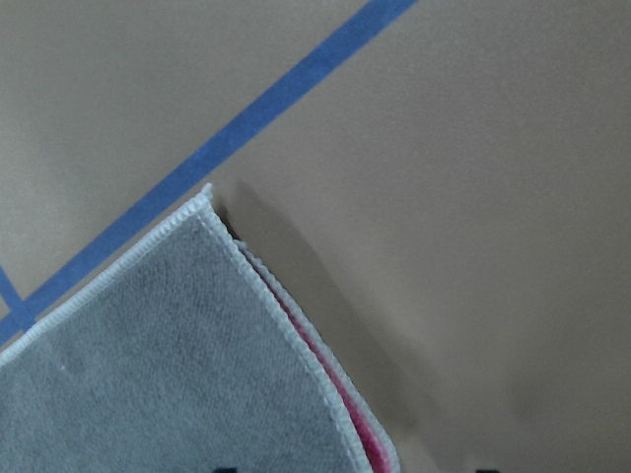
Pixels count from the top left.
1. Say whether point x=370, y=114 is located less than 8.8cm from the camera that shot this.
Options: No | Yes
No
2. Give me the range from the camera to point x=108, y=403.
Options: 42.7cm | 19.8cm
19.8cm
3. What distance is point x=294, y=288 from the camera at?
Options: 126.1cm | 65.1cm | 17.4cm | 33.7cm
17.4cm
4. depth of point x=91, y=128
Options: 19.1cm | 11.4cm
19.1cm
